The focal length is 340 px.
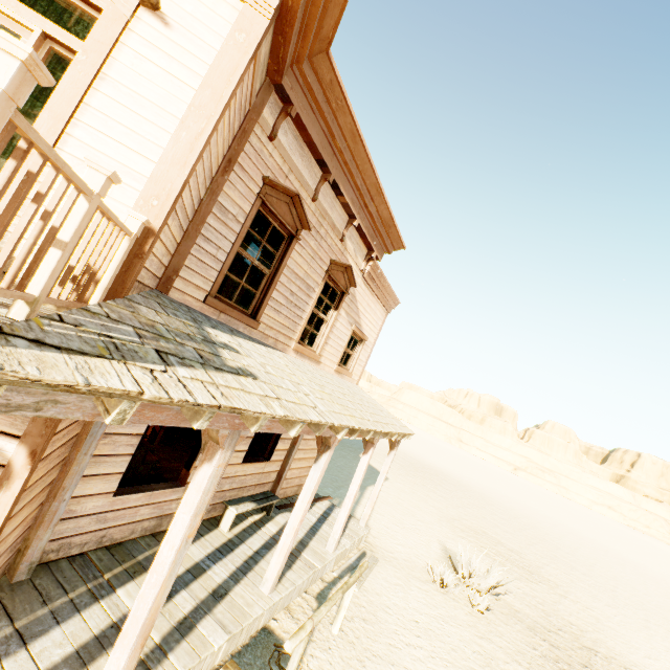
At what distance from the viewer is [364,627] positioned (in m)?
6.07

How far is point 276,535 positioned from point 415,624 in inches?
130

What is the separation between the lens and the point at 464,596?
8.94 metres

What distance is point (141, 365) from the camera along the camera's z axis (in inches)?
85.4

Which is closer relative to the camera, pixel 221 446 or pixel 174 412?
pixel 174 412

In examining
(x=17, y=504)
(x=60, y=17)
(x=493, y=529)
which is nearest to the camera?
(x=17, y=504)

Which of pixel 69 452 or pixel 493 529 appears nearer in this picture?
pixel 69 452

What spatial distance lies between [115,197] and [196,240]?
1368 millimetres

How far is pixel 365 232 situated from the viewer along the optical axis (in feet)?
25.5

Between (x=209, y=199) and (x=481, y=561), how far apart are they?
567 inches

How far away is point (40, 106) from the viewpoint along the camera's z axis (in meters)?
6.84

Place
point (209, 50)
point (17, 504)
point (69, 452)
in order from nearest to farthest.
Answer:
point (17, 504)
point (209, 50)
point (69, 452)

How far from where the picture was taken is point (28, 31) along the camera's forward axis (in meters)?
2.82

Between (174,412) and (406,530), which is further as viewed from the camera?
(406,530)

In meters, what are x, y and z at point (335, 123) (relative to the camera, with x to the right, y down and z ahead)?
(0.01, -3.46, 5.47)

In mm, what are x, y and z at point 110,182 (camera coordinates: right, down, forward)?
(-1424, -966, 2125)

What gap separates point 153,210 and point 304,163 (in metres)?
3.33

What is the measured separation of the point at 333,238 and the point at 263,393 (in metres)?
4.60

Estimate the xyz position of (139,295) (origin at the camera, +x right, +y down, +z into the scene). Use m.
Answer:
(-2.04, -0.41, 3.50)

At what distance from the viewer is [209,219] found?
4.50 metres

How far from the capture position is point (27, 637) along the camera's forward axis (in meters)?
3.22

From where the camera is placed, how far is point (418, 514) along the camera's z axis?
1449 centimetres

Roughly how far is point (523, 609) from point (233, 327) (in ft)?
38.0
